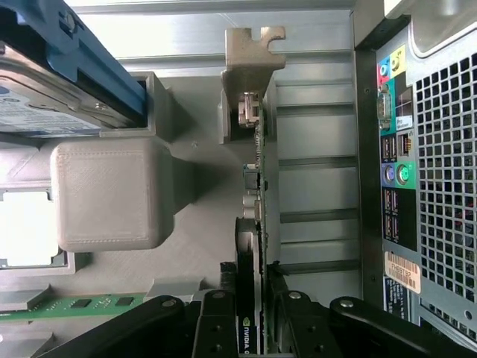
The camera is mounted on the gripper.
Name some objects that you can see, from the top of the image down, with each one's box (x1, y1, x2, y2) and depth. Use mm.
gray plastic box: [51, 136, 174, 252]; 73 mm
green RAM stick: [0, 293, 145, 322]; 199 mm

